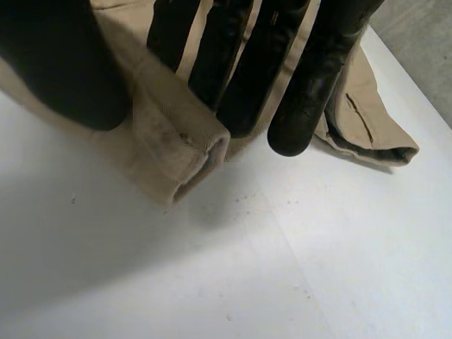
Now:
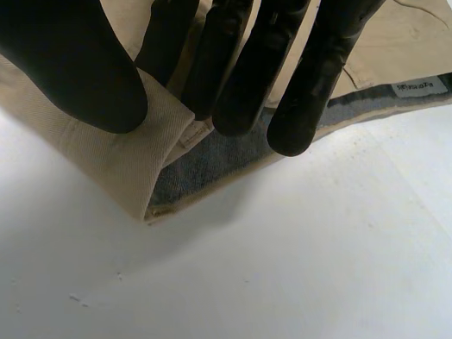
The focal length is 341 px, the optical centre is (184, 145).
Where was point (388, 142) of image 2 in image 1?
[282, 207]
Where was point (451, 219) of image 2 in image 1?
[343, 318]
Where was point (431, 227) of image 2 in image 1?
[316, 326]
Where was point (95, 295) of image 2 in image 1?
out of view
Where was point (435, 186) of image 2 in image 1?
[330, 271]
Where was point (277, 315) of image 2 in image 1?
out of view
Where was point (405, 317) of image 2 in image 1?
out of view
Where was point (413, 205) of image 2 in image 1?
[298, 294]
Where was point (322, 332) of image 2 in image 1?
out of view
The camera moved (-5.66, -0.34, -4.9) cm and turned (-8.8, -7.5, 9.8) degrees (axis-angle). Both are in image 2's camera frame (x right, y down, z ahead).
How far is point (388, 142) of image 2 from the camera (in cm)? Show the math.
Same point in image 1: (282, 207)
Lens distortion: small
Corrected for the turn = (282, 207) rotated by (8.8, 7.5, -9.8) degrees = (336, 134)
Disparity in x = 336 - 388 = -52 px
Pixels from centre = 336 - 184 = 152 px
Depth = (focal length * move right - pixels from centre * move ahead) / disparity = (341 * (-5.66) - 152 * (-4.9)) / (-52) = (-1930.06 - (-744.8)) / (-52) = -1185.26 / (-52) = 22.8 cm
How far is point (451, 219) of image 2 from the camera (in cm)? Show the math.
Same point in image 1: (343, 318)
Lens distortion: small
Corrected for the turn = (343, 318) rotated by (8.8, 7.5, -9.8) degrees = (413, 234)
Disparity in x = 413 - 451 = -38 px
Pixels from centre = 413 - 184 = 229 px
Depth = (focal length * move right - pixels from centre * move ahead) / disparity = (341 * (-5.66) - 229 * (-4.9)) / (-38) = (-1930.06 - (-1122.1)) / (-38) = -807.96 / (-38) = 21.3 cm
